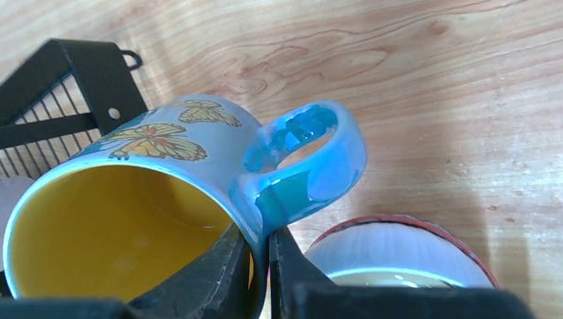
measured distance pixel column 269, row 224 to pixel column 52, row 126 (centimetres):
18
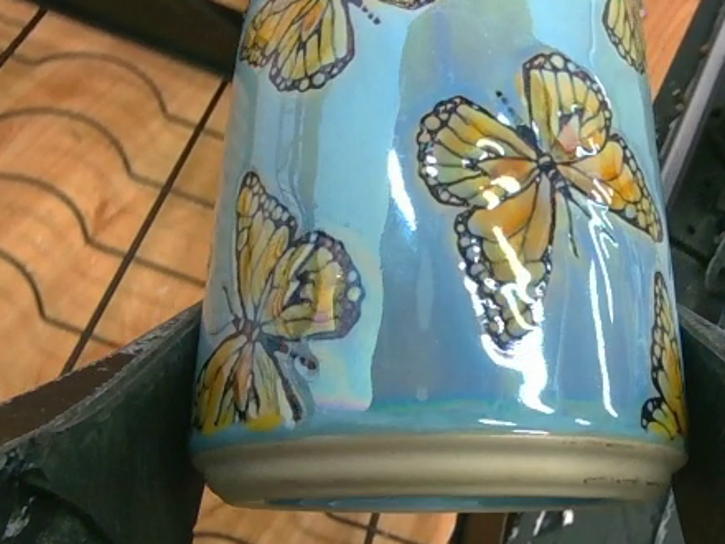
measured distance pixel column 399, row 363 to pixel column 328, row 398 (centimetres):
1
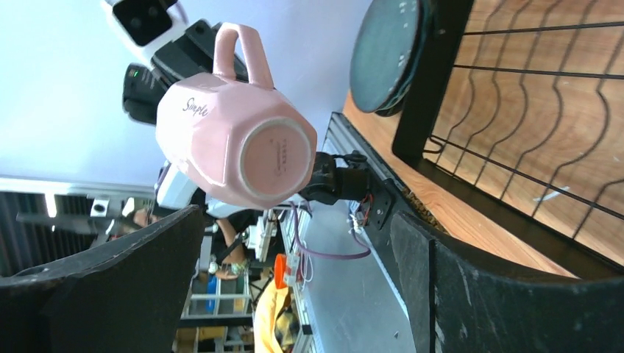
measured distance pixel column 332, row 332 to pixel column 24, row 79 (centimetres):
88
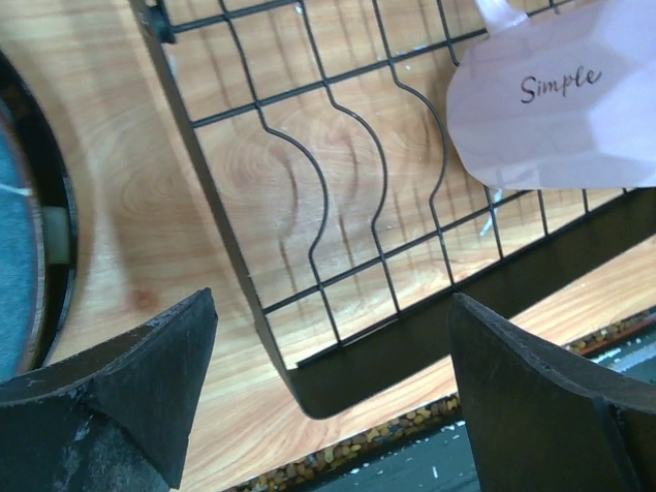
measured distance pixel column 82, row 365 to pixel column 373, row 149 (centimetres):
19
